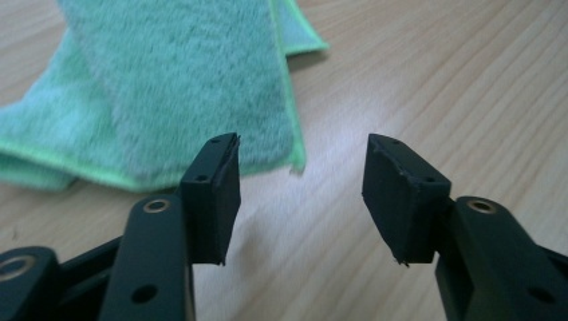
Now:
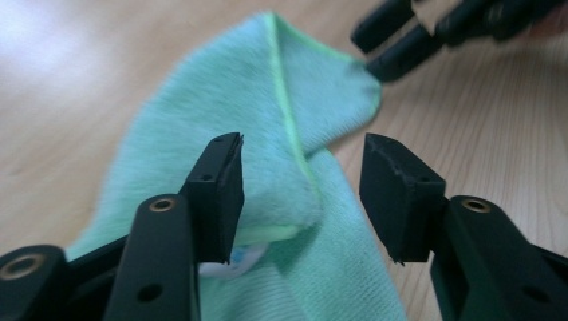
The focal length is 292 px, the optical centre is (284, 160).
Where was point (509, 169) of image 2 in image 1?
out of view
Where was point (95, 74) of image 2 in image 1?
out of view
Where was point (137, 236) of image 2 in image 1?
on the gripper
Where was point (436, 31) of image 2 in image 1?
moved
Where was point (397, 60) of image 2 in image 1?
moved
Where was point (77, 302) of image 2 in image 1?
on the gripper
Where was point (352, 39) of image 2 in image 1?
out of view
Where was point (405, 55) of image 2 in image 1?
moved
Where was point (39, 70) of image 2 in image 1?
out of view
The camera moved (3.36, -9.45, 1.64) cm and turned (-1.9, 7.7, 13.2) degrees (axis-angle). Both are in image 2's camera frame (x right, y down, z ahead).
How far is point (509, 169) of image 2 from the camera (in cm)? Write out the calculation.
In image 1: out of view, so can't triangulate
Depth by eye ≈ 18.2 cm
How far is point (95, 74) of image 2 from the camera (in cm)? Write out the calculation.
In image 1: out of view, so can't triangulate
Depth by eye ≈ 20.8 cm
